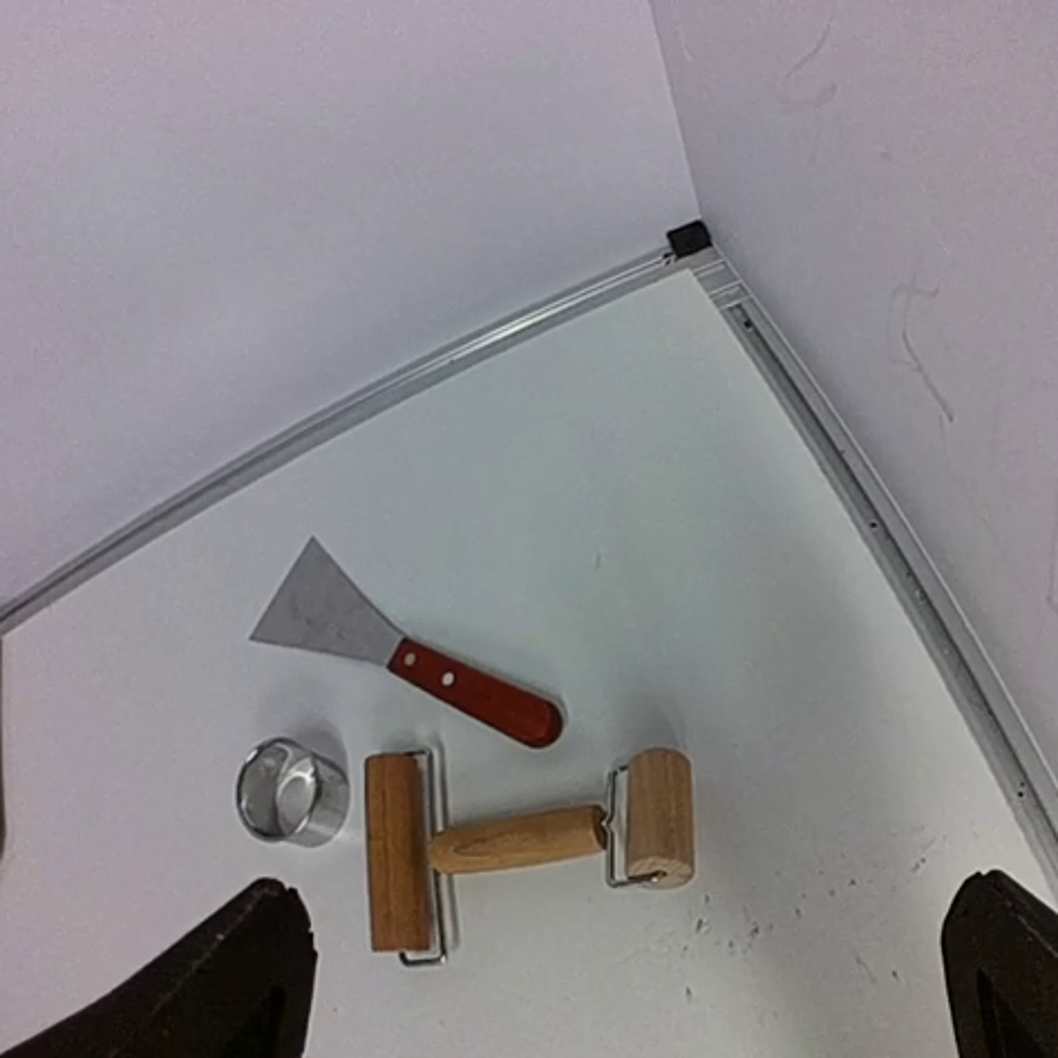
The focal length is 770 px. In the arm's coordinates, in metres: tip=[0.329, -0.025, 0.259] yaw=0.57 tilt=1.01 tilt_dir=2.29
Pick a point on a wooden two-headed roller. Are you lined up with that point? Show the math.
Wooden two-headed roller: pixel (658, 772)
Spot straight below the gripper: (776, 935)
Offset right in the image ≈ -0.047 m
Offset up in the image ≈ 0.077 m
Image right, in the arm's axes = (cos(yaw), sin(yaw)) = (cos(0.57), sin(0.57)) = (0.842, 0.540)
Image up, in the arm's axes = (-sin(yaw), cos(yaw)) = (-0.540, 0.842)
Move = offset right × image right + offset up × image up = -0.047 × (0.842, 0.540) + 0.077 × (-0.540, 0.842) = (-0.081, 0.039) m
New position = tip + move = (0.329, -0.025) + (-0.081, 0.039) = (0.248, 0.014) m
Distance to move = √((-0.081)² + 0.039²) = 0.090 m
Lined up (within 0.02 m)? 0.090 ≥ 0.02, so no
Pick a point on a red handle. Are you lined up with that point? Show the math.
Red handle: pixel (504, 705)
Spot straight below the gripper: (776, 935)
Offset right in the image ≈ -0.131 m
Offset up in the image ≈ 0.120 m
Image right, in the arm's axes = (cos(yaw), sin(yaw)) = (cos(0.57), sin(0.57)) = (0.842, 0.540)
Image up, in the arm's axes = (-sin(yaw), cos(yaw)) = (-0.540, 0.842)
Move = offset right × image right + offset up × image up = -0.131 × (0.842, 0.540) + 0.120 × (-0.540, 0.842) = (-0.175, 0.030) m
New position = tip + move = (0.329, -0.025) + (-0.175, 0.030) = (0.154, 0.005) m
Distance to move = √((-0.175)² + 0.030²) = 0.178 m
Lined up (within 0.02 m)? 0.178 ≥ 0.02, so no
